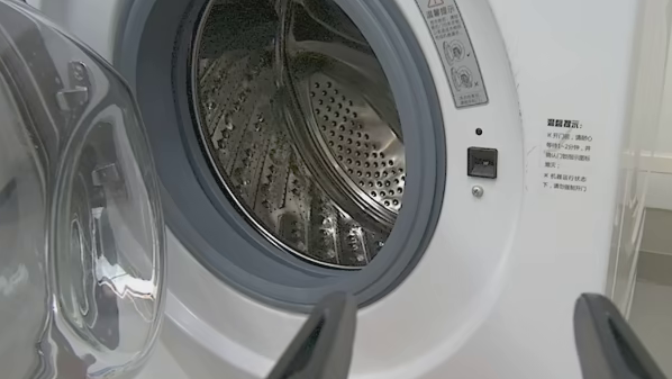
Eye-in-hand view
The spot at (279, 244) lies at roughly 67 cm from the camera.
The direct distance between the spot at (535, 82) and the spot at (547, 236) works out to 11 cm.
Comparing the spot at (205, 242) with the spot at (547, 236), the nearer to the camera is the spot at (547, 236).
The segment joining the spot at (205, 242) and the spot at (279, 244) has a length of 9 cm.
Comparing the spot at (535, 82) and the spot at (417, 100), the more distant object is the spot at (417, 100).
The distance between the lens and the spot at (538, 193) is 37 cm.
